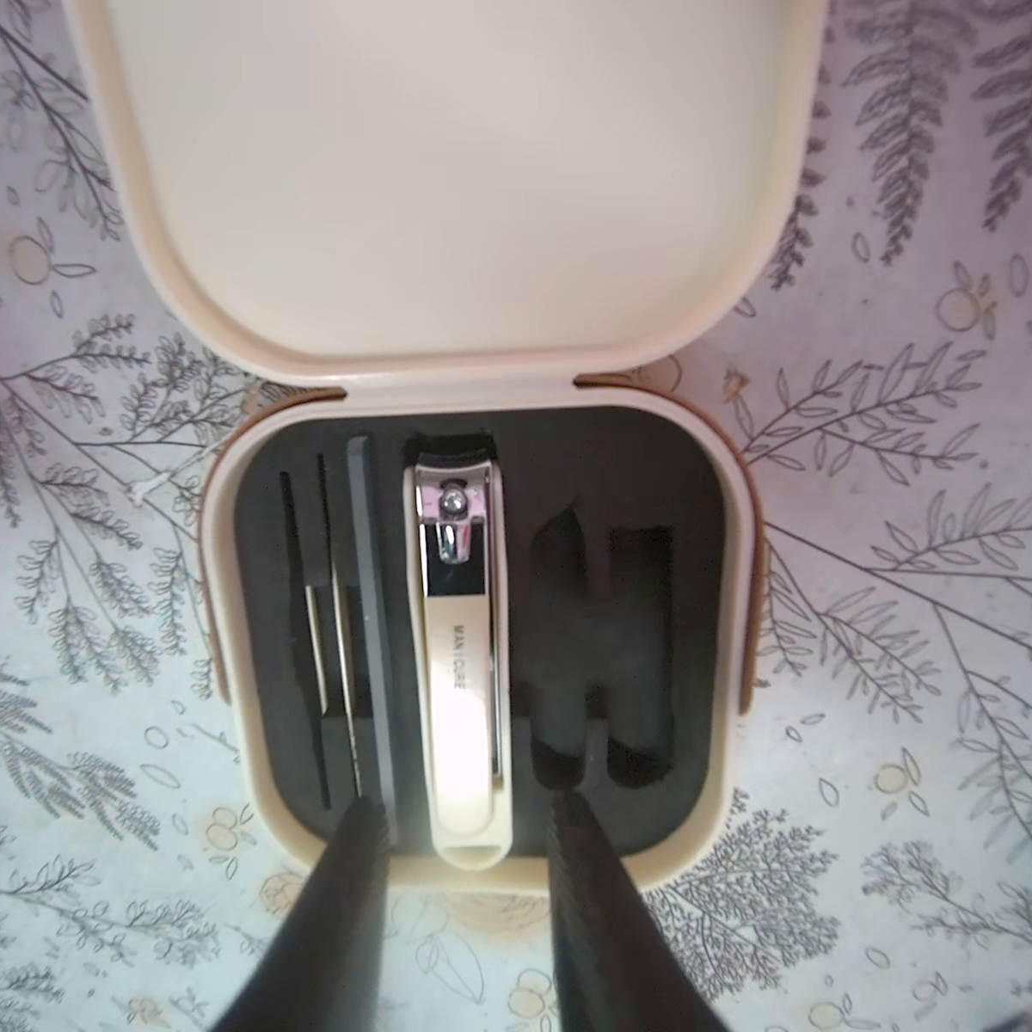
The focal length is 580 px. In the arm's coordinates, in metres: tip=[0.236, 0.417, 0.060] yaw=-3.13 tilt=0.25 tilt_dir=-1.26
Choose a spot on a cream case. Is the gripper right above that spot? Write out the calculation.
Cream case: pixel (448, 205)
Where the gripper would land: (478, 726)
Offset right in the image ≈ -0.005 m
Offset up in the image ≈ 0.092 m
Image right, in the arm's axes = (cos(yaw), sin(yaw)) = (cos(-3.13), sin(-3.13)) = (-1.000, -0.012)
Image up, in the arm's axes = (-sin(yaw), cos(yaw)) = (0.012, -1.000)
Move = offset right * image right + offset up * image up = -0.005 * (-1.000, -0.012) + 0.092 * (0.012, -1.000) = (0.006, -0.092) m
New position = tip + move = (0.236, 0.417) + (0.006, -0.092) = (0.242, 0.325) m
Length of the move = sqrt(0.006^2 + (-0.092)^2) = 0.092 m
Lined up (within 0.02 m)? 0.092 >= 0.02, so no
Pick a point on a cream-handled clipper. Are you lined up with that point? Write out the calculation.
Cream-handled clipper: pixel (453, 488)
Where the gripper would land: (478, 726)
Offset right in the image ≈ -0.005 m
Offset up in the image ≈ 0.049 m
Image right, in the arm's axes = (cos(yaw), sin(yaw)) = (cos(-3.13), sin(-3.13)) = (-1.000, -0.012)
Image up, in the arm's axes = (-sin(yaw), cos(yaw)) = (0.012, -1.000)
Move = offset right * image right + offset up * image up = -0.005 * (-1.000, -0.012) + 0.049 * (0.012, -1.000) = (0.006, -0.049) m
New position = tip + move = (0.236, 0.417) + (0.006, -0.049) = (0.242, 0.368) m
Length of the move = sqrt(0.006^2 + (-0.049)^2) = 0.049 m
Lined up (within 0.02 m)? 0.049 >= 0.02, so no
